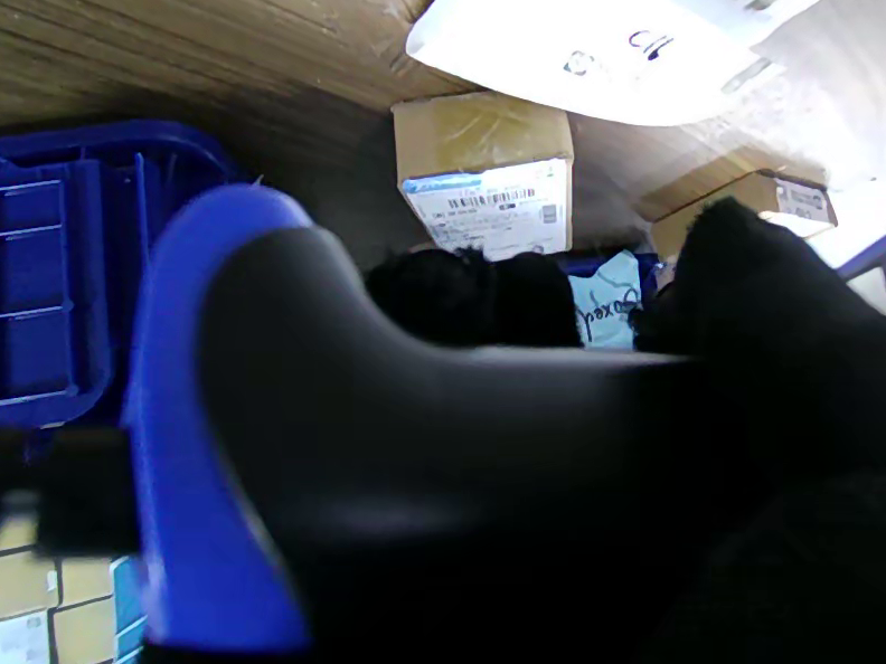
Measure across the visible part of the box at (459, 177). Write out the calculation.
Physical size ≈ 7.9 cm
Edge pixels: (400, 182), (571, 170)
Size in the image = √((571 - 400)² + (182 - 170)²) = 171 px
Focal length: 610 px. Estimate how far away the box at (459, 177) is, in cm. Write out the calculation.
Distance from the camera = focal length · physical size / size in the image = 610 · 7.9 / 171 = 28.2 cm
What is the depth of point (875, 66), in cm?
32.9
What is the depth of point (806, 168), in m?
0.457
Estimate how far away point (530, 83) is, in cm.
24.9
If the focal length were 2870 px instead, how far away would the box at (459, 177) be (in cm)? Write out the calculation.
Distance from the camera = focal length · physical size / size in the image = 2870 · 7.9 / 171 = 132.6 cm
